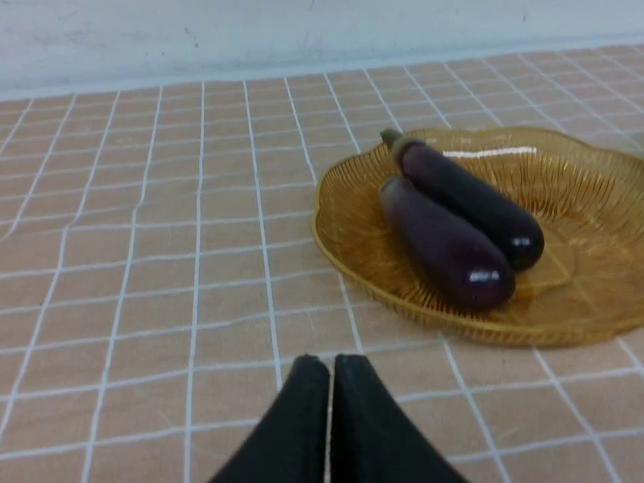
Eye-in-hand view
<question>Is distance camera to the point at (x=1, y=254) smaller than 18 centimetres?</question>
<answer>no</answer>
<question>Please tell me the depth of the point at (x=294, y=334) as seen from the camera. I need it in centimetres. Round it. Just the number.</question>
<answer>36</answer>
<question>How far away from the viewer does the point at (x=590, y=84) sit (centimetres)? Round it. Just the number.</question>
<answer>69</answer>
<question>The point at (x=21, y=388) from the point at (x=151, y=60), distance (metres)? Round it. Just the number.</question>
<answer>0.47</answer>
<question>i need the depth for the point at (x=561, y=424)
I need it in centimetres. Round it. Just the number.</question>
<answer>30</answer>
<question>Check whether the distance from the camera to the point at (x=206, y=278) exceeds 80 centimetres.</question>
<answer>no</answer>
